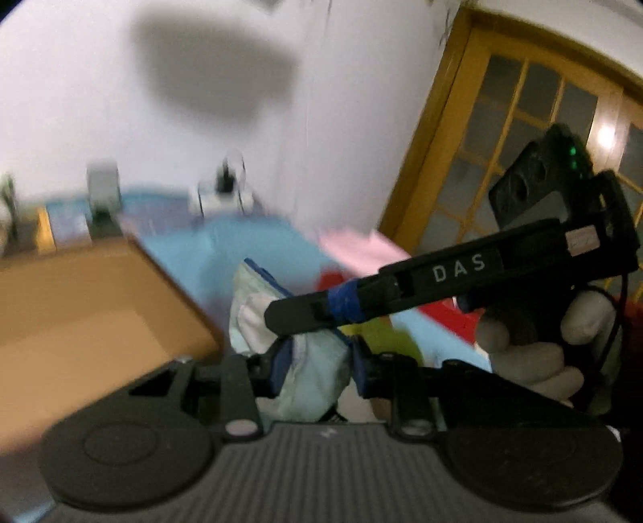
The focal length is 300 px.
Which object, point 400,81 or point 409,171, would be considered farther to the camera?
point 409,171

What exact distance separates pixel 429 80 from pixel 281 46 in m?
0.960

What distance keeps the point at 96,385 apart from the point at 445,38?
1.806m

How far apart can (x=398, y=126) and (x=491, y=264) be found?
137.5 centimetres

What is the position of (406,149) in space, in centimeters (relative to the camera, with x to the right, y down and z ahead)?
(39.1, -61.1, 144.0)

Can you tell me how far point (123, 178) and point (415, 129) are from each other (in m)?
1.357

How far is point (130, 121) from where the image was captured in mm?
481

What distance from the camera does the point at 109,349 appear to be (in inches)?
10.27

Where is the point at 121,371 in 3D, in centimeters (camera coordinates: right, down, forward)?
(-22.5, 11.3, 24.7)

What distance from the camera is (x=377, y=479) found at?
0.149ft

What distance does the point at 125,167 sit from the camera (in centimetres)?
52.9

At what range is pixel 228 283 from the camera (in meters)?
0.455

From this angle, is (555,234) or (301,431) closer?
(301,431)

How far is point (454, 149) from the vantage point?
1.445 meters

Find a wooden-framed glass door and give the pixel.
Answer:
(502,133)

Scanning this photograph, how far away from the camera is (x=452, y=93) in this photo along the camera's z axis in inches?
53.53

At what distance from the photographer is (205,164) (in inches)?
27.47

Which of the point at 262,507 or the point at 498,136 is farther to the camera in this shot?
the point at 498,136

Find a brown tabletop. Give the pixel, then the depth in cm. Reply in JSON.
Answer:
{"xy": [80, 322], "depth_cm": 26.0}
